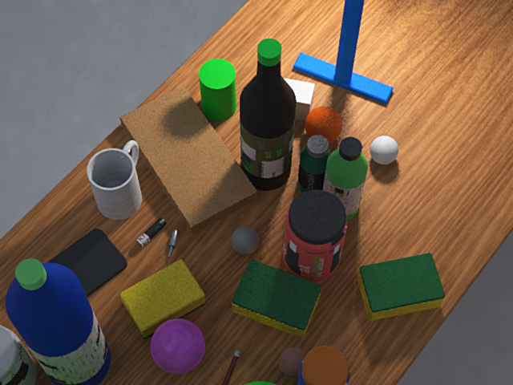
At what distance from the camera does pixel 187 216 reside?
4.325 ft

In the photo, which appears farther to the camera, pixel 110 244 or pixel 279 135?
pixel 110 244

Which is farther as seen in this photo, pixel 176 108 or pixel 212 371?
pixel 176 108

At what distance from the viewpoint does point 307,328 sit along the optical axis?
1.263m

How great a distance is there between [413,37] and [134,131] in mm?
485

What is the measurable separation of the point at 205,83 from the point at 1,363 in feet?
1.624

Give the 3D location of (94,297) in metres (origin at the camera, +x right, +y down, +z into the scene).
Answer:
(-0.228, 0.148, 1.286)

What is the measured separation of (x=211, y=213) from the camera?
51.97 inches

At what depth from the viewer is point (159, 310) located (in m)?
1.239

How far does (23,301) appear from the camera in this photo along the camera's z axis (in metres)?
0.993

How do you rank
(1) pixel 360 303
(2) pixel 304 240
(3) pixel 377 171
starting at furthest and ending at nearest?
(3) pixel 377 171 > (1) pixel 360 303 > (2) pixel 304 240

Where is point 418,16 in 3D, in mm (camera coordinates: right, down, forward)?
(270, -293, 1521)

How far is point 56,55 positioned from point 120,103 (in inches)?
8.82

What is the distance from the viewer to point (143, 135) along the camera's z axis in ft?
4.532

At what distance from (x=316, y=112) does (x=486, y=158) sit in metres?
0.272

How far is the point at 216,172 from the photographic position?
53.24 inches

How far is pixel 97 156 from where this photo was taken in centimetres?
128.9
